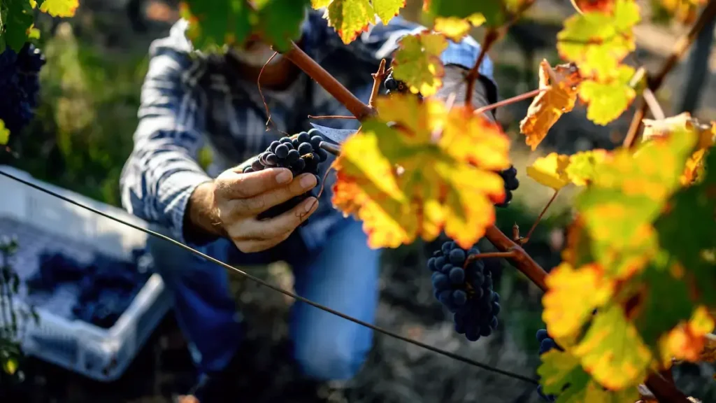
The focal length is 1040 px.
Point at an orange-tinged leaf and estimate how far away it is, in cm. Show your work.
Pixel: (421, 173)
Opposite edges: (335, 182), (507, 163)
Apparent size = √((507 − 335)² + (182 − 163)²) = 173 px
Physical size ≈ 15.2 cm
Depth = focal length × physical size / apparent size = 1040 × 15.2 / 173 = 91.4 cm
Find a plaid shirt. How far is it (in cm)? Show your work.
Pixel: (240, 115)
Opposite edges: (126, 164), (473, 40)
Apparent size = √((473 − 126)² + (164 − 40)²) = 368 px
Physical size ≈ 61.7 cm
Depth = focal length × physical size / apparent size = 1040 × 61.7 / 368 = 174.4 cm
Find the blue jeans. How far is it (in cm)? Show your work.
Pixel: (307, 324)
Opposite edges: (174, 298), (376, 300)
Apparent size = √((376 − 174)² + (300 − 298)²) = 202 px
Physical size ≈ 37.0 cm
Depth = focal length × physical size / apparent size = 1040 × 37.0 / 202 = 190.5 cm
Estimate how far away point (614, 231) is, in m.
0.87
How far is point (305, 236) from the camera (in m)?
1.84
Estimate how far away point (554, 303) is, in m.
0.91
